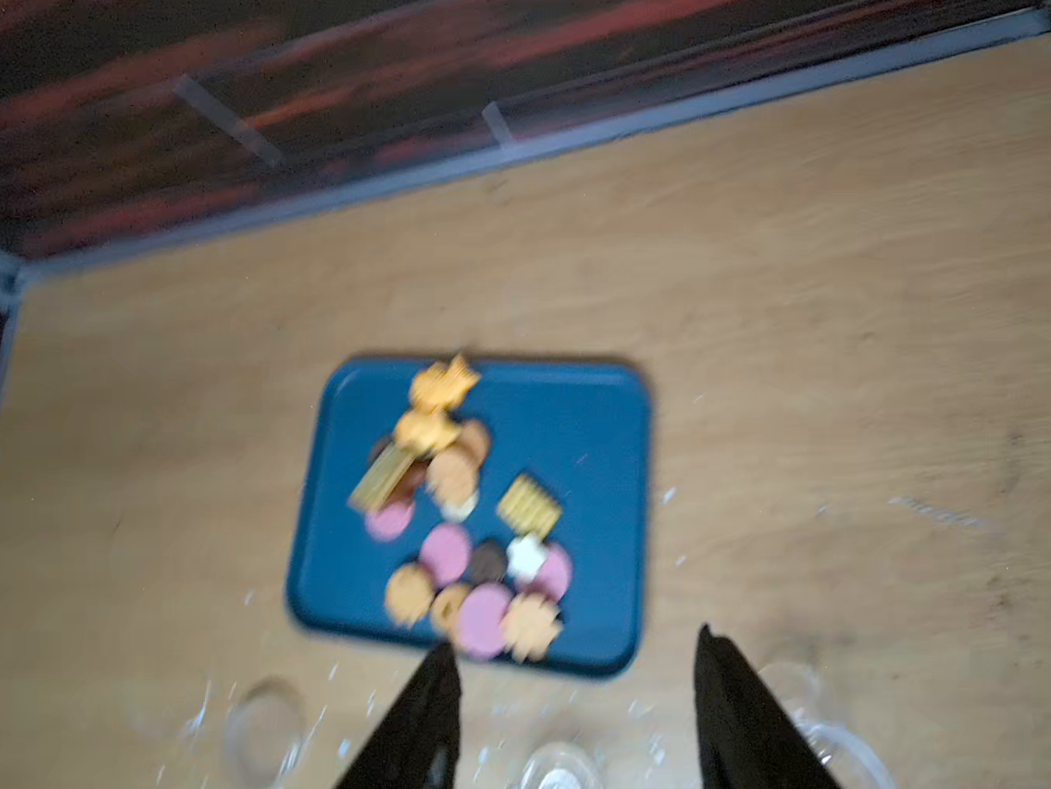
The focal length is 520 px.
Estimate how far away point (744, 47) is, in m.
0.450
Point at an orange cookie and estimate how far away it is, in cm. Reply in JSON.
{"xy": [412, 591], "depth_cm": 41.9}
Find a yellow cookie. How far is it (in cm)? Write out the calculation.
Position in the image: (427, 431)
Endpoints: (394, 433), (459, 433)
Size in pixels = 459 - 394 = 65 px
Physical size ≈ 5.9 cm
Depth = focal length * physical size / size in pixels = 520 * 5.9 / 65 = 47.2 cm
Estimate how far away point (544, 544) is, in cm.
41.5
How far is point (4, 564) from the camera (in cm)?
54.2
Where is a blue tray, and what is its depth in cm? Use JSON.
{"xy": [567, 416], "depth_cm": 43.8}
